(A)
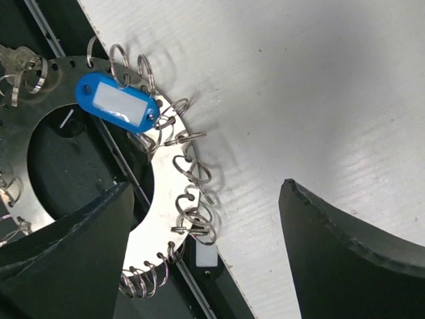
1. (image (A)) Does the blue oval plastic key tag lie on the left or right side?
left
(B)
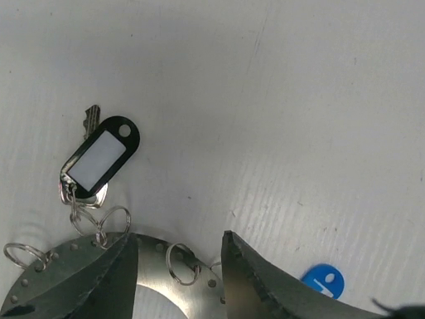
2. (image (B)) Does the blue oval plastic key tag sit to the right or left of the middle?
right
